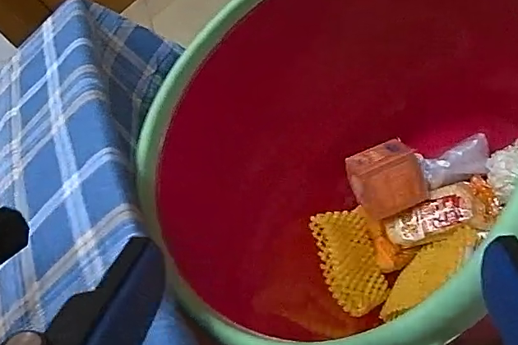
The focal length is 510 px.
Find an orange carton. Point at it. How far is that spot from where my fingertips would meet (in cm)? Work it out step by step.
Where the fingertips would meet: at (324, 250), depth ~ 12.9 cm
Orange carton: at (385, 176), depth ~ 39.1 cm
Forward = object depth - fingertip depth = 39.1 - 12.9 = 26.2 cm
Right of the fingertips ~ 4.9 cm
Down from the fingertips ~ 1.4 cm
Distance = sqrt(forward**2 + right**2 + down**2) = sqrt(26.2**2 + 4.9**2 + 1.4**2) = 26.7 cm
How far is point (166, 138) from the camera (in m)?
0.301
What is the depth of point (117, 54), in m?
0.453
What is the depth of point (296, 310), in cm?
32.6
